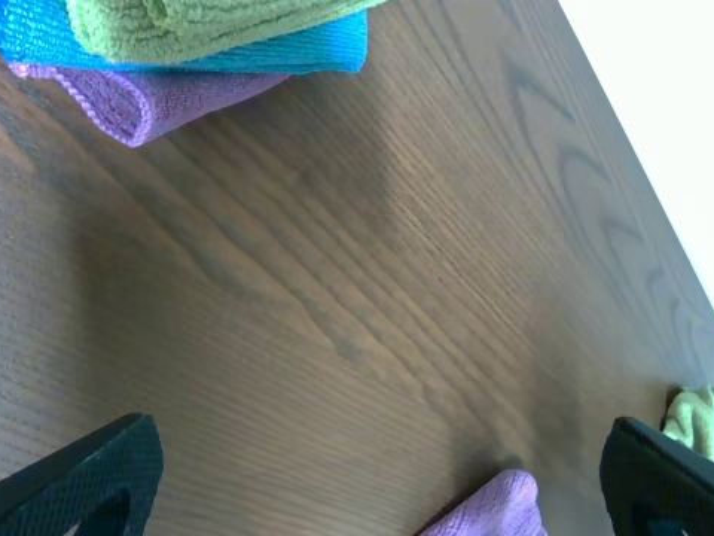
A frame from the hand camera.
<question>Please compare point [320, 405] and point [515, 466] and say which is nearer to the camera.</question>
<answer>point [320, 405]</answer>
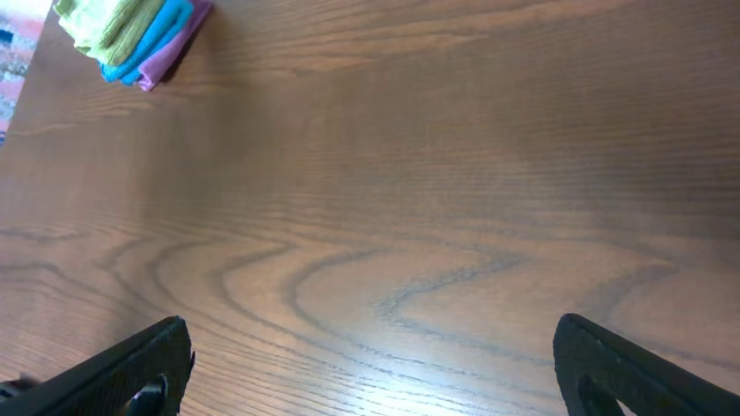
<question>Please compare point [278, 123] and point [65, 153] and say which is nearer to the camera.</question>
<answer>point [278, 123]</answer>
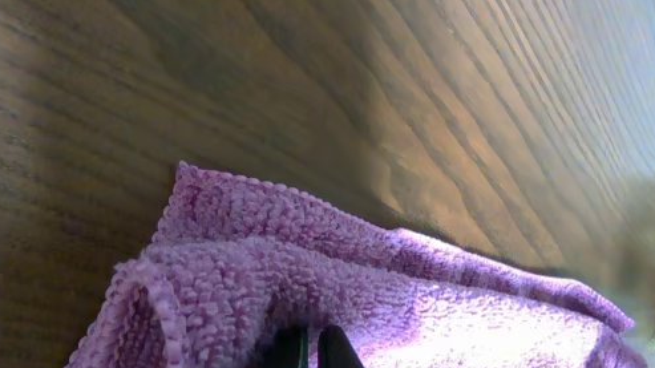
<question>Please compare point [126, 27] and point [459, 199] and say which is nearer to the camera.</question>
<answer>point [126, 27]</answer>
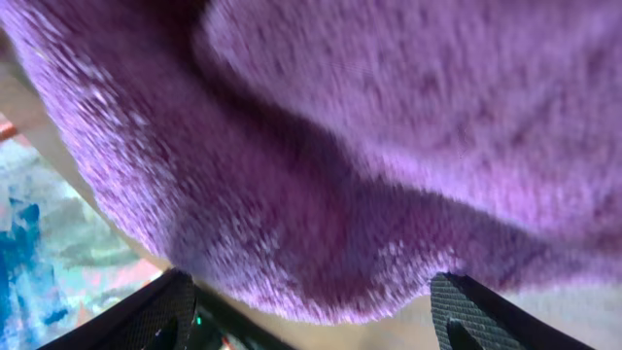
<question>Please compare point [51, 216] and point [473, 319] and say which is nearer to the camera.</question>
<answer>point [473, 319]</answer>
